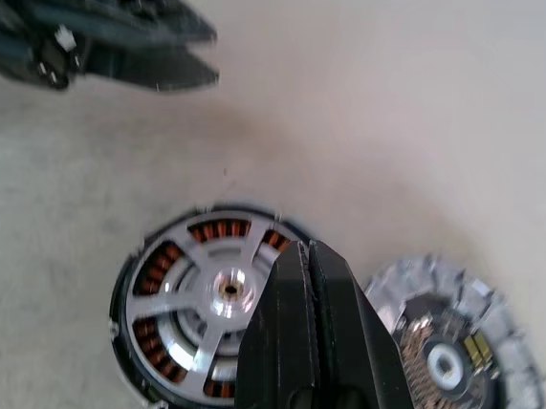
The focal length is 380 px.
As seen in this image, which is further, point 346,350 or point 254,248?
point 254,248

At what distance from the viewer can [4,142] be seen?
21.1 centimetres

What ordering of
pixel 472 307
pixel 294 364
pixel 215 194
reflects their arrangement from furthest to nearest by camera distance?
pixel 215 194 > pixel 472 307 > pixel 294 364

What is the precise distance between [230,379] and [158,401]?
2.4cm

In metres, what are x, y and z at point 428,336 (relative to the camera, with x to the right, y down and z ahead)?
(0.061, 0.052, 0.150)

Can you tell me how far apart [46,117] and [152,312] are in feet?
0.53

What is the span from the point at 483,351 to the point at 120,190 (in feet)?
0.59

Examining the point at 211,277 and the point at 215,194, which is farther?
the point at 215,194

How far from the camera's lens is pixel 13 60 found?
148 mm

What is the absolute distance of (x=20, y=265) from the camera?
6.56 inches

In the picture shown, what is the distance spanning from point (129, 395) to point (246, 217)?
82mm

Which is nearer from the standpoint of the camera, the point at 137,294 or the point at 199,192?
the point at 137,294

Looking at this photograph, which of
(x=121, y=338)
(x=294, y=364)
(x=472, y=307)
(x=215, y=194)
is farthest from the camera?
(x=215, y=194)

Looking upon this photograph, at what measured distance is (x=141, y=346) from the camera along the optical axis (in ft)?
0.43

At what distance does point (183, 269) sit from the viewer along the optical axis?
5.90 inches

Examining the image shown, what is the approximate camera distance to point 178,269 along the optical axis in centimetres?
14.9

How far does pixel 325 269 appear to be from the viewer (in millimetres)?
82

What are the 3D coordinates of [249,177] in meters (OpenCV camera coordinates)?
(-0.013, -0.015, 0.210)

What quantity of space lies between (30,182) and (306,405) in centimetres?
19.5

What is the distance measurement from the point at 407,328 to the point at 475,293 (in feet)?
0.12

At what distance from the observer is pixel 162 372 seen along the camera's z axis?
127 millimetres

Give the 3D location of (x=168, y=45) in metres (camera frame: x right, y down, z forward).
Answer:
(-0.041, -0.063, 0.147)

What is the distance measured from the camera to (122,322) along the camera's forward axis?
0.13m
